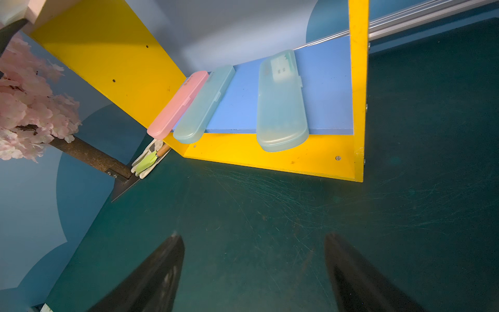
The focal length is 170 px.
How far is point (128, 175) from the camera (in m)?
0.657
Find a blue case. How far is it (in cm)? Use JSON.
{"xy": [191, 127], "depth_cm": 36.0}
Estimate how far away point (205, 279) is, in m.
0.341
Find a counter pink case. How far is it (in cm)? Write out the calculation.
Pixel: (167, 119)
Edge pixels: (153, 137), (205, 70)
Size in the image = √((205 − 153)² + (137 − 70)²) = 85 px
Real size ≈ 21.8 cm
Distance from the camera = focal length × real size ÷ size in the image = 170 × 21.8 ÷ 85 = 43.6 cm
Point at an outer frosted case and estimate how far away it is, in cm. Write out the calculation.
Pixel: (281, 118)
Edge pixels: (257, 104), (302, 98)
Size in the image = √((302 − 257)² + (104 − 98)²) = 45 px
Real size ≈ 7.6 cm
Distance from the camera = focal length × real size ÷ size in the image = 170 × 7.6 ÷ 45 = 28.7 cm
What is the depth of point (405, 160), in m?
0.305
